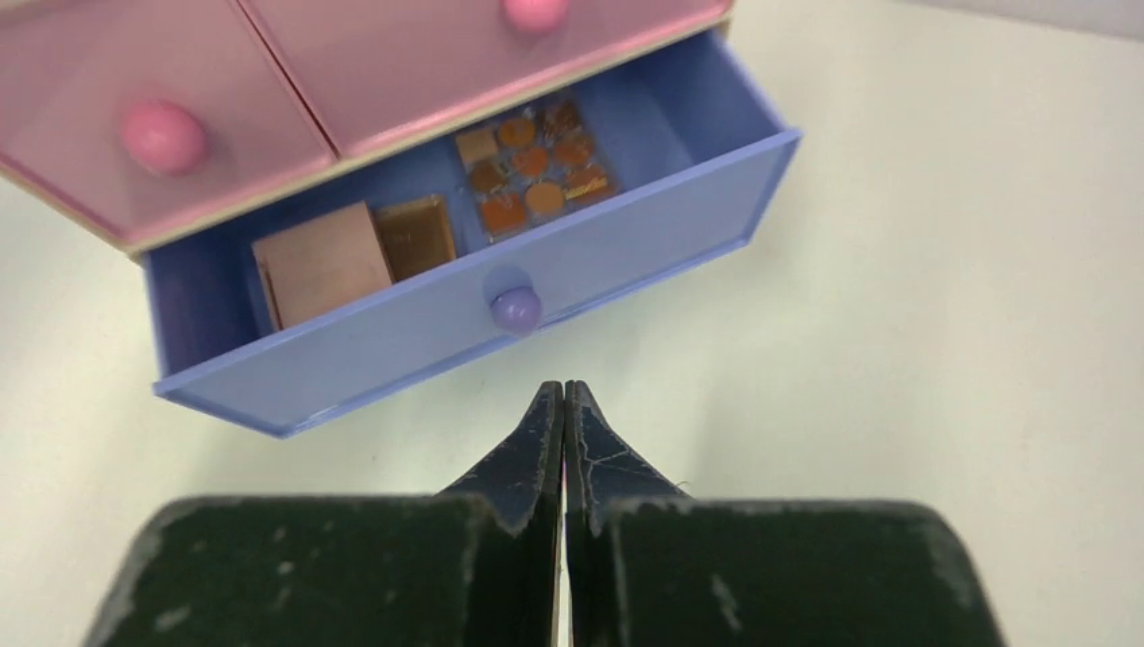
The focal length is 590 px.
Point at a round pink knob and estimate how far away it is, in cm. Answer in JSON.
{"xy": [165, 135], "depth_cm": 15.7}
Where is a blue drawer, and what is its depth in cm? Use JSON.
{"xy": [696, 140], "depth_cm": 27.0}
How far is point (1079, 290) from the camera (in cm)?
33.7
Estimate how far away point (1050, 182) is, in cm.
36.5
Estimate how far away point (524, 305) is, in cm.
21.6
